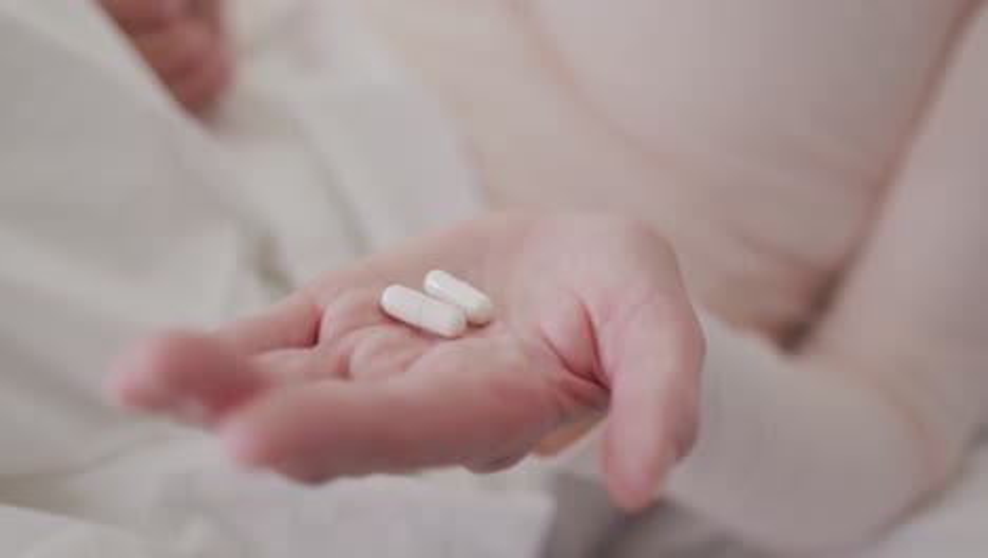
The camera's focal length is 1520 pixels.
**Question:** Say whether the white capsule pill near (423, 311) sits closer to the lens than point (93, 341) does.
**Answer:** yes

**Question:** How far does point (72, 110) lie from the point of view of this shot (millimeters)?
**Answer:** 421mm

**Question:** Is point (155, 214) nearer than 800mm to the camera or not?
**Answer:** yes

**Question:** the depth at point (832, 1) (millimeters)?
**Answer:** 445mm

**Question:** Give an estimate of the distance between point (155, 214) and the white capsule pill near (423, 311). (Unit: millimeters)
**Answer:** 147mm

